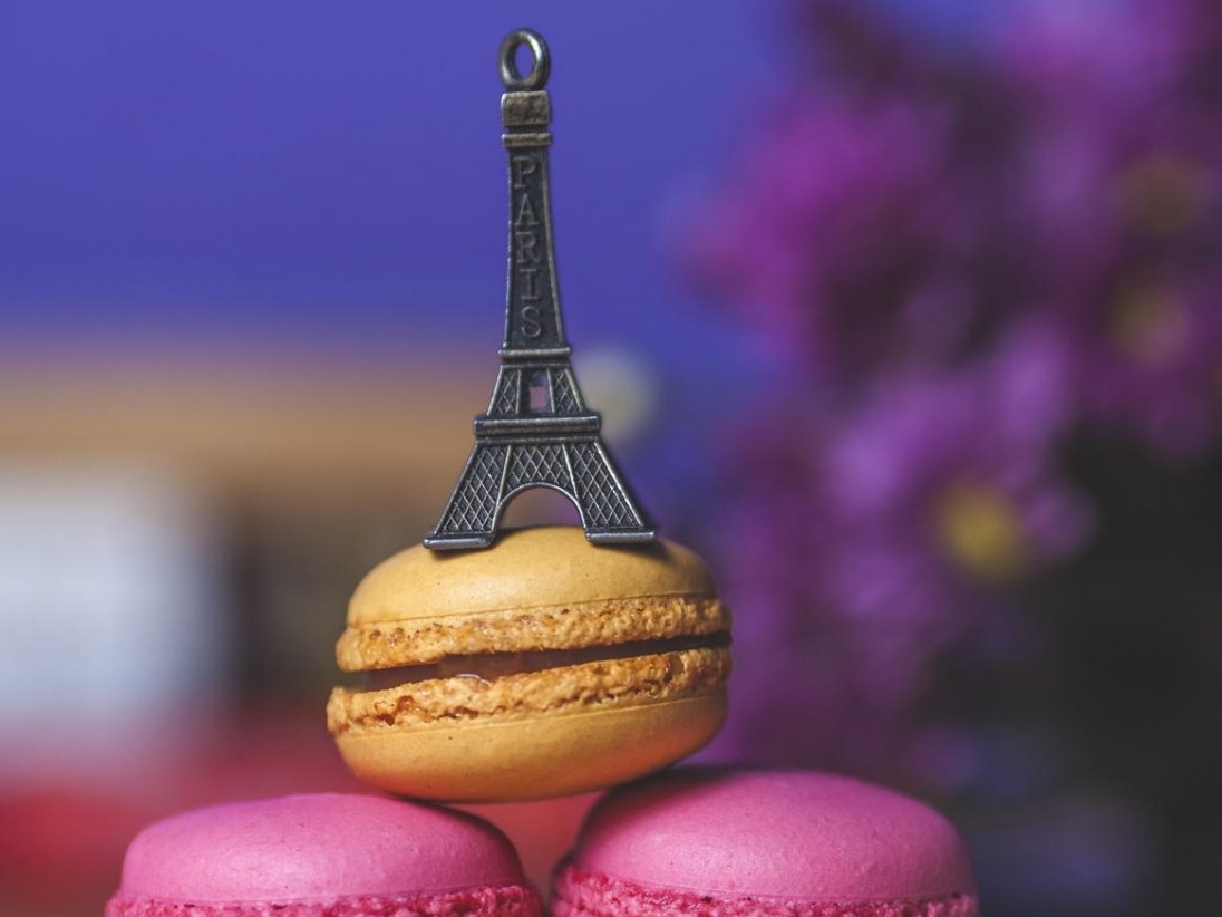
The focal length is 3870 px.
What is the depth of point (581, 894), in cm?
41.2
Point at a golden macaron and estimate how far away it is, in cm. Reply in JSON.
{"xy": [530, 668], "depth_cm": 40.4}
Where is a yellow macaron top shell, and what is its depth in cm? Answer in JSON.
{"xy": [525, 599], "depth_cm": 40.3}
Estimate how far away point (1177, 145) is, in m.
0.532
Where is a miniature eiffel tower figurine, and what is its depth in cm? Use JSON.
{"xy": [534, 356], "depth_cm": 42.3}
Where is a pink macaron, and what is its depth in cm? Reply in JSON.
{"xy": [768, 903], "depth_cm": 40.0}
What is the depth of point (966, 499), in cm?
51.9
